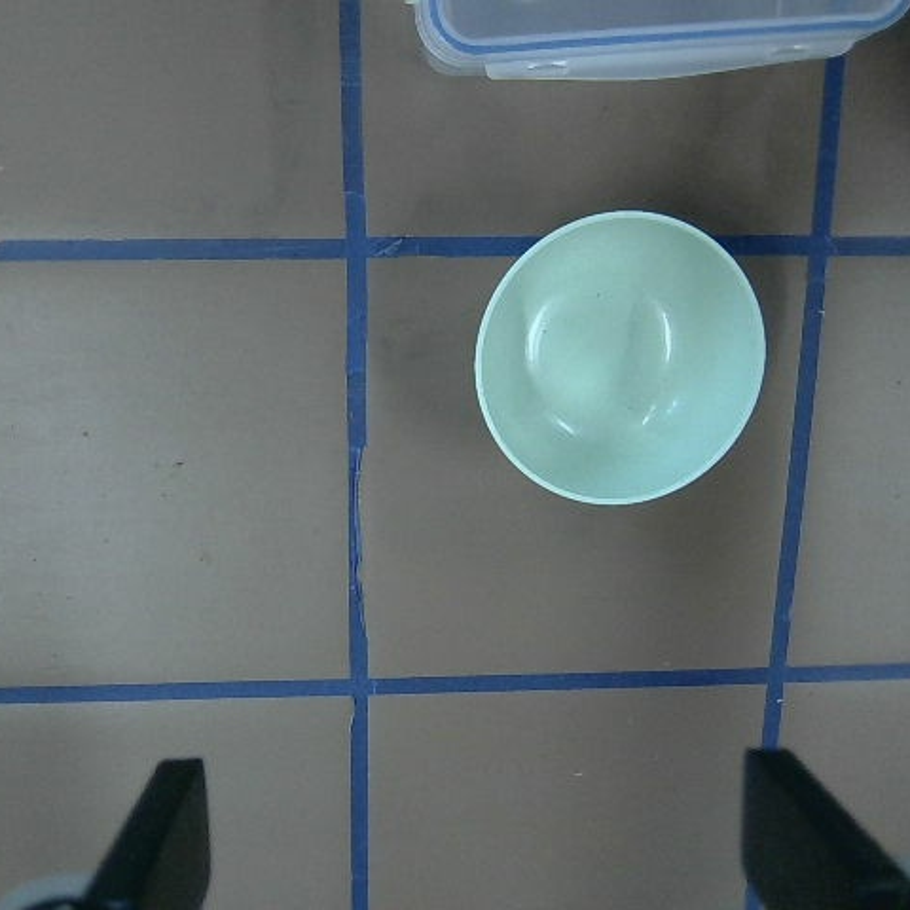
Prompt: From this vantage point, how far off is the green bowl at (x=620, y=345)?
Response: ~46 centimeters

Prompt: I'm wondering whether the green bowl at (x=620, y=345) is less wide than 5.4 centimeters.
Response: Nope

